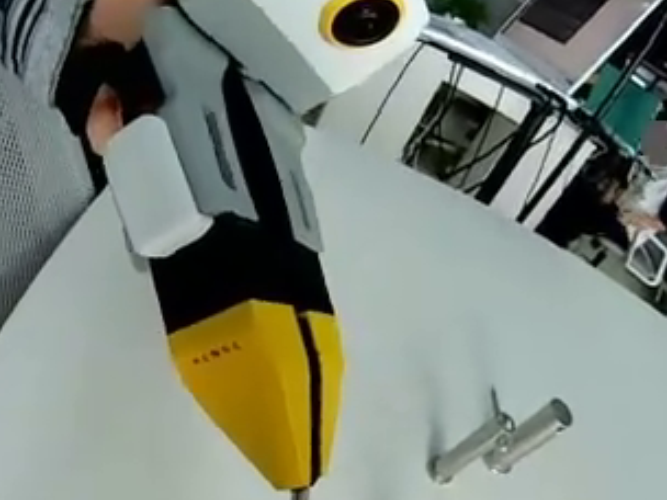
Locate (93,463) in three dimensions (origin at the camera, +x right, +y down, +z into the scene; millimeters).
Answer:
(-108, 94, 172)

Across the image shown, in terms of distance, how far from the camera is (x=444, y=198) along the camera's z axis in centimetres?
53.8

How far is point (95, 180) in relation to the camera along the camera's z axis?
12.44 inches

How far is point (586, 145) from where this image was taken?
1841mm

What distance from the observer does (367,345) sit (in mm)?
303

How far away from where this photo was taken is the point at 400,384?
11.36 inches

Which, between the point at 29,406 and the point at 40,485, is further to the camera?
the point at 29,406

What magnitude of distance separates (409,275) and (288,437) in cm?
30.3

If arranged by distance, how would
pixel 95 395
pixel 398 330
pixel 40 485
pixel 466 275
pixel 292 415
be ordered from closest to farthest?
pixel 292 415 < pixel 40 485 < pixel 95 395 < pixel 398 330 < pixel 466 275

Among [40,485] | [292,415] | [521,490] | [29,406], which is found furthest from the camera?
[521,490]

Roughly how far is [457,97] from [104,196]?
2503mm

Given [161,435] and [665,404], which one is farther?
[665,404]

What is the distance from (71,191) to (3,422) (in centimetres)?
17.7

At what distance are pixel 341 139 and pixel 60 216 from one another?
0.35 meters

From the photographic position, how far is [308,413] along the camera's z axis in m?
0.10

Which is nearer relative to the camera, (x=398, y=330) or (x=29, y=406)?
(x=29, y=406)

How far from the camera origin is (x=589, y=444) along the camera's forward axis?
0.33 m

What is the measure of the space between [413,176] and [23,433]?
1.583ft

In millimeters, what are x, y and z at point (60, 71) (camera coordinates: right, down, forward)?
(-97, -72, 142)

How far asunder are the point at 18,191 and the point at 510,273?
0.45 meters

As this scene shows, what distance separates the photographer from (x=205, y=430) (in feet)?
0.69

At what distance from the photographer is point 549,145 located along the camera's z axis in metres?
1.89

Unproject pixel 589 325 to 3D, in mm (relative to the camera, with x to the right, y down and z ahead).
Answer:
(301, 74, 481)
